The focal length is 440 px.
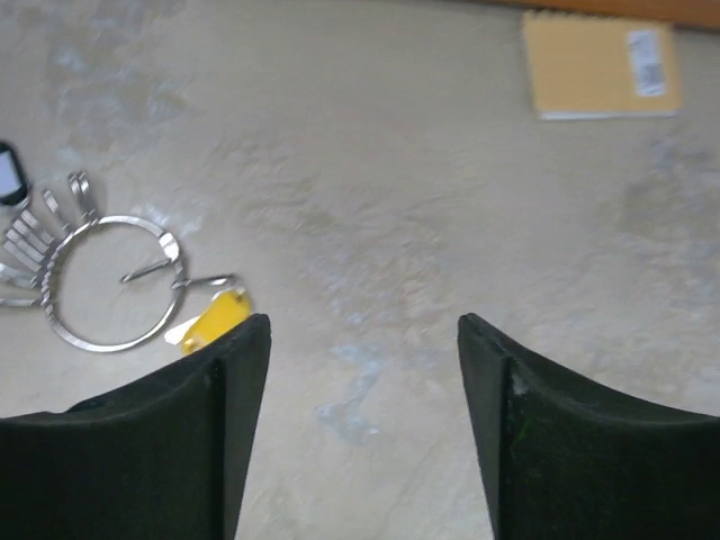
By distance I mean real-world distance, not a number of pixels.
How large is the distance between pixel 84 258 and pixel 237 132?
0.13 metres

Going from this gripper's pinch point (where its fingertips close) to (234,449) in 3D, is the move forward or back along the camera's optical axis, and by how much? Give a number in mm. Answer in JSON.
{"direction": "back", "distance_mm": 41}

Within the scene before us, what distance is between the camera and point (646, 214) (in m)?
0.29

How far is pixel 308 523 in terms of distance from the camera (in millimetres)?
246

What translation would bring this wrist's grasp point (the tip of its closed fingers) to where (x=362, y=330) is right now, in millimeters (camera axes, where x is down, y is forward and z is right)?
(17, 121, -2)

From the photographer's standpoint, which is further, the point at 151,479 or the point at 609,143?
the point at 609,143

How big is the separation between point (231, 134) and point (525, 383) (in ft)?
0.88

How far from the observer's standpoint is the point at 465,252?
11.18 inches

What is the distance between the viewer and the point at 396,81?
30.8 cm

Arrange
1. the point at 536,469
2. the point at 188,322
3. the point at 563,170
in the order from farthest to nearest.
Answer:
the point at 563,170 > the point at 188,322 > the point at 536,469

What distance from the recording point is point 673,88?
0.31m

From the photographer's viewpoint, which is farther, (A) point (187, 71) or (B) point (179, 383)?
(A) point (187, 71)

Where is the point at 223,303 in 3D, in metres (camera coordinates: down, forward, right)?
(0.017, 0.268, -0.087)

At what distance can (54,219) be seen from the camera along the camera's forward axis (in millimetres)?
277

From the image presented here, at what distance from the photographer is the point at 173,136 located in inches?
11.53

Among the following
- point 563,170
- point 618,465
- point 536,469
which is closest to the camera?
point 618,465

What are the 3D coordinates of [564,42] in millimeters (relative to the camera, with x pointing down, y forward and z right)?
(-165, 309, 139)

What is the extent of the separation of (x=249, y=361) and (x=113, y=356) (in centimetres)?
18.6

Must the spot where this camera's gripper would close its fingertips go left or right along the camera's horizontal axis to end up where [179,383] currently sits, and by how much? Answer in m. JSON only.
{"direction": "left", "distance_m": 0.036}

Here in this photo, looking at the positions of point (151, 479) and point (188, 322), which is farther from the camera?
point (188, 322)

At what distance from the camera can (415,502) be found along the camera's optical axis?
25.1 cm

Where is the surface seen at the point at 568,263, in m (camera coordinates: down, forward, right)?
(-0.008, 0.285, 0.131)

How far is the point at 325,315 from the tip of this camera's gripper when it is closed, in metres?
0.12

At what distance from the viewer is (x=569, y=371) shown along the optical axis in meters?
0.10

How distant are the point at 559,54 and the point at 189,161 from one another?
266 mm

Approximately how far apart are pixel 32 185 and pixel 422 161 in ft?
0.83

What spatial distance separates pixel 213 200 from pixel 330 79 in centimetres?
11.7
